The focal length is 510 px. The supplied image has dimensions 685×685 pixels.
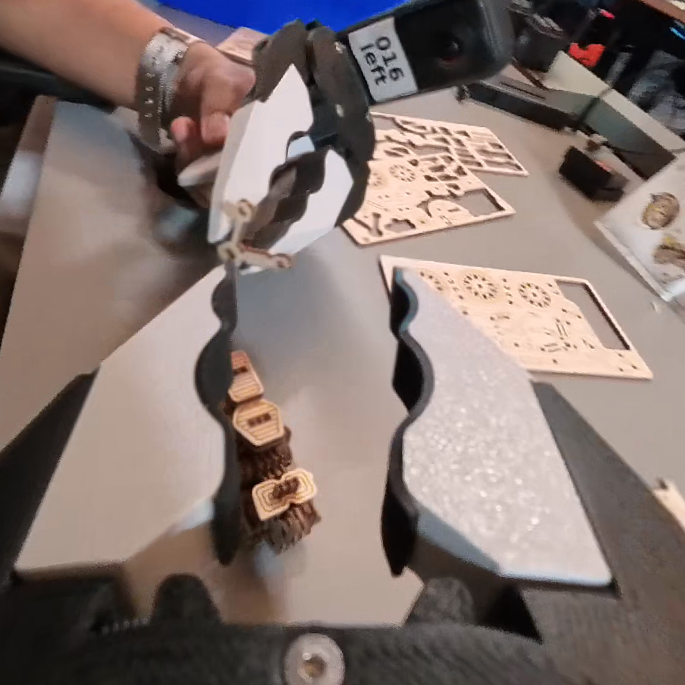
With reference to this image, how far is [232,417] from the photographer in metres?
0.20

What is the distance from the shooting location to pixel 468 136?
1.708 ft

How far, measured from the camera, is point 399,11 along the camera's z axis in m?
0.25

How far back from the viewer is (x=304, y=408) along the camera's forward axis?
248 mm

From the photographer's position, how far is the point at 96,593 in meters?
0.06

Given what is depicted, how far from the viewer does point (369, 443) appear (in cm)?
24.6

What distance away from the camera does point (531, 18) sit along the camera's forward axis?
0.76m

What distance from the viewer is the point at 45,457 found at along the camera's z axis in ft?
0.25

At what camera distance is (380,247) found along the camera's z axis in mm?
355
